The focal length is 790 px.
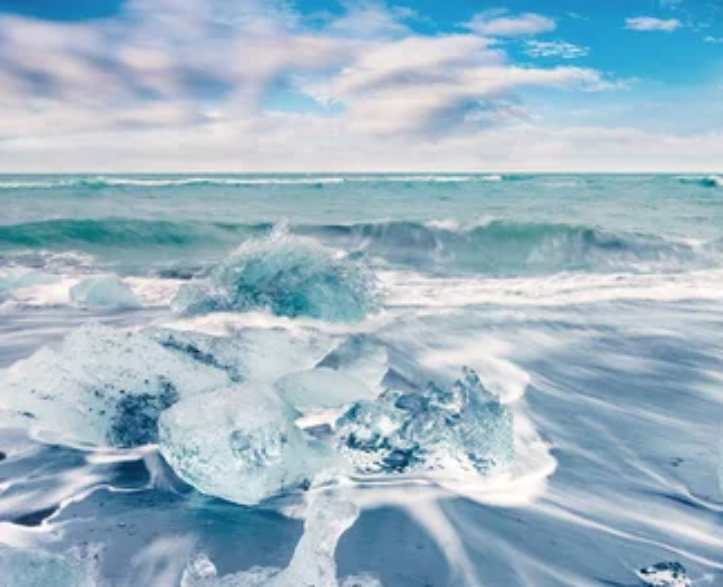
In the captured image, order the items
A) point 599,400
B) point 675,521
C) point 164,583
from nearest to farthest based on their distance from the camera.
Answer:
point 164,583 < point 675,521 < point 599,400

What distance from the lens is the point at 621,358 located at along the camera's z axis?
18.4ft

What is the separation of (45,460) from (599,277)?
27.8 feet

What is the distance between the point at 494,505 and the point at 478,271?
8806 mm

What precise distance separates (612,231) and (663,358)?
10.0m

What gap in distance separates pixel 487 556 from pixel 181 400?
144 centimetres

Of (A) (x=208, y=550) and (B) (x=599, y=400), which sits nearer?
(A) (x=208, y=550)

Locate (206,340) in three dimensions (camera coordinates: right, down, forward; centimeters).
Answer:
(-80, 25, 414)

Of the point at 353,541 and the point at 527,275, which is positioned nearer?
the point at 353,541

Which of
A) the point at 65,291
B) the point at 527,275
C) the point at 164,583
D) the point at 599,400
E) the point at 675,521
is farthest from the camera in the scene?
the point at 527,275

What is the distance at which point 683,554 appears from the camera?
2537 millimetres

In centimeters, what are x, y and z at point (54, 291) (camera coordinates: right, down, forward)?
(-334, 0, 886)

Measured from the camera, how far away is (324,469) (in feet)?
10.1

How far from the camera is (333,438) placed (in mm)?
3326

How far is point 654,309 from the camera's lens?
784 centimetres

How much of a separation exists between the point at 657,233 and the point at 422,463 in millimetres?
13459

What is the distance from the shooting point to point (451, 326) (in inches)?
279

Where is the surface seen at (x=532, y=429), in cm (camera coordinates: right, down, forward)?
(87, 70, 393)

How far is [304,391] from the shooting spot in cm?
396

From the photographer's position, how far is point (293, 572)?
75.0 inches

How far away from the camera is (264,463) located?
293 cm

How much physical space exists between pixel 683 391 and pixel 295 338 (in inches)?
93.9

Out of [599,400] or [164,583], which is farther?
[599,400]
